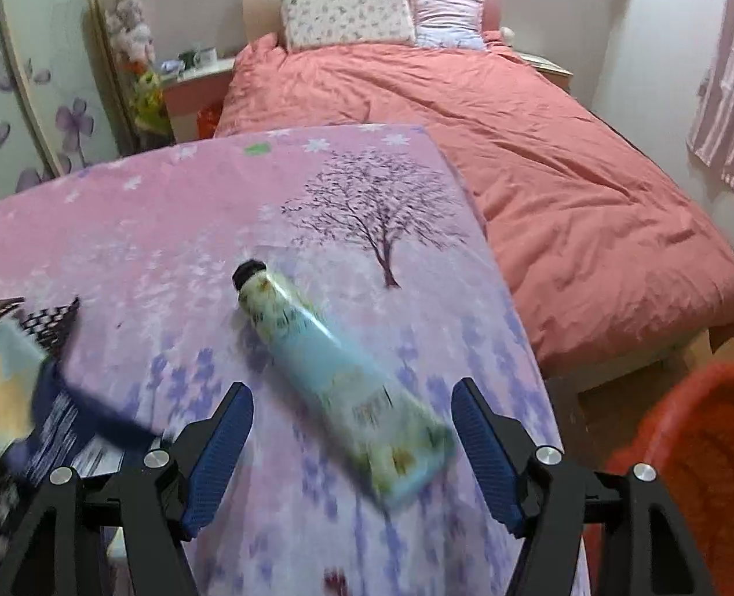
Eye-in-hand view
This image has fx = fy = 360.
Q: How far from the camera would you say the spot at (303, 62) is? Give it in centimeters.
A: Around 124.2 centimeters.
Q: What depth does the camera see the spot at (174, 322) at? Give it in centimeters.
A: Around 15.6 centimeters.
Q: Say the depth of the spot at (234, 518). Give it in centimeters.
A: Around 10.4 centimeters.
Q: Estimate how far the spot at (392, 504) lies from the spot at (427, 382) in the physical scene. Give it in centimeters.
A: Around 5.1 centimeters.
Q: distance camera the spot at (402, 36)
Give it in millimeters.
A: Around 1433 millimeters.
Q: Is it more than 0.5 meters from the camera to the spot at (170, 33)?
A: Yes.
